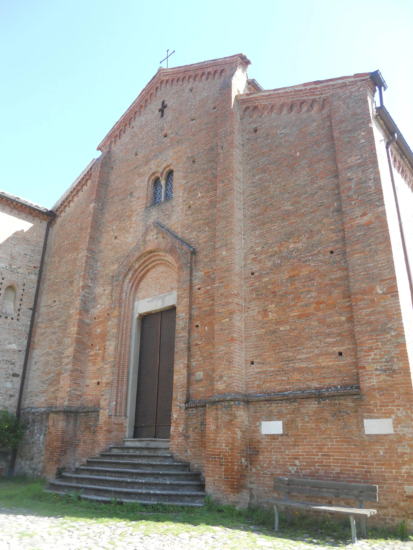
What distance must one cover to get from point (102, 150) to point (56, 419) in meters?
9.30

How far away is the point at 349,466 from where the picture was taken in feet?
22.5

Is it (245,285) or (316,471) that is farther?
(245,285)

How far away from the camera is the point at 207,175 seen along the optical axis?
11422 millimetres

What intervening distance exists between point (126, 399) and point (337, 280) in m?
6.34

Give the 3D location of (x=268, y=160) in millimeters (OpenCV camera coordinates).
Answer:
(1495, -2762, 10320)

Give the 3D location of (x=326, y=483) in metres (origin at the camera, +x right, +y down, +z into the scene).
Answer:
(1.87, 3.25, 6.68)

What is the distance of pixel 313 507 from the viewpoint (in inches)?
245

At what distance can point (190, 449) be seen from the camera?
8.78 metres

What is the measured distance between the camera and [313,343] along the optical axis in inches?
317

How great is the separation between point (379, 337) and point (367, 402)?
3.57ft

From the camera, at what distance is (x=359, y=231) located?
8.05 meters

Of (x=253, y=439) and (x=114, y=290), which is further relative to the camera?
(x=114, y=290)

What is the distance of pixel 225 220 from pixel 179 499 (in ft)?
19.2

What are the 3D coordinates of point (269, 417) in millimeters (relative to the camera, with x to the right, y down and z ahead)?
(1179, 2696, 8086)

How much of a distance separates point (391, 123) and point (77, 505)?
10.3 m

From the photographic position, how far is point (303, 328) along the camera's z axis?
8281 mm

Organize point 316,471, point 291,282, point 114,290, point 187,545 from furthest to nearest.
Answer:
1. point 114,290
2. point 291,282
3. point 316,471
4. point 187,545

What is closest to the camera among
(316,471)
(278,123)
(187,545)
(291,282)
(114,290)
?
(187,545)

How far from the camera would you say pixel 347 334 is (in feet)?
25.3

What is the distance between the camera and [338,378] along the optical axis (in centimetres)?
756

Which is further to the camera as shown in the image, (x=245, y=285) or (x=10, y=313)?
(x=10, y=313)

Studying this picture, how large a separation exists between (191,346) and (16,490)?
5530 mm
